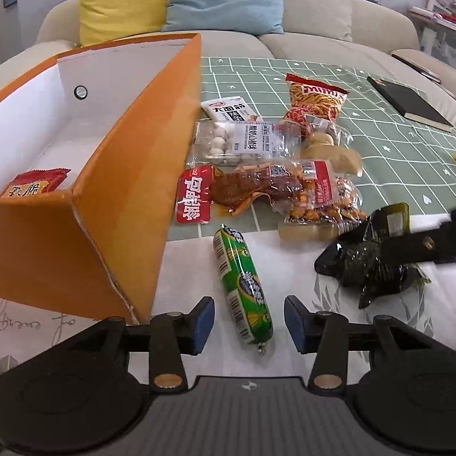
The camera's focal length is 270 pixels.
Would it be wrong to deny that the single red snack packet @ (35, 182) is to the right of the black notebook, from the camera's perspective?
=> No
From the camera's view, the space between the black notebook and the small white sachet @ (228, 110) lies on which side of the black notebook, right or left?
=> Left
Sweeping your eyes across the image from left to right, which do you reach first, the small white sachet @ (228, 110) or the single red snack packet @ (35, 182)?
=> The single red snack packet
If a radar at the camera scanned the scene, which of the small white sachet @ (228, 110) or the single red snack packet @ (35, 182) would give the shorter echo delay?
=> The single red snack packet
